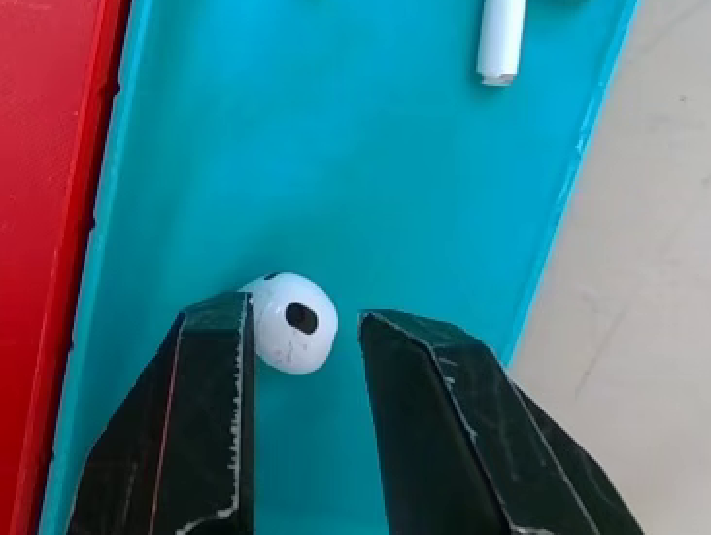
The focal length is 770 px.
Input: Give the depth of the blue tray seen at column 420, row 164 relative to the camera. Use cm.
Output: 12.5 centimetres
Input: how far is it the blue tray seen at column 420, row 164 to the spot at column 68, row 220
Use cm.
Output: 5.6 centimetres
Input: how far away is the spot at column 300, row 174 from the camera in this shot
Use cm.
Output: 12.1 centimetres
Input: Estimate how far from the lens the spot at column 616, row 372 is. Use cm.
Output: 15.0 centimetres
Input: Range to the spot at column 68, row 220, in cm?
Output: 10.1 centimetres
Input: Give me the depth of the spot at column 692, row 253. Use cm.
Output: 14.6 centimetres
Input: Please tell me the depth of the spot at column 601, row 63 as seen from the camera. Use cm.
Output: 12.8 centimetres
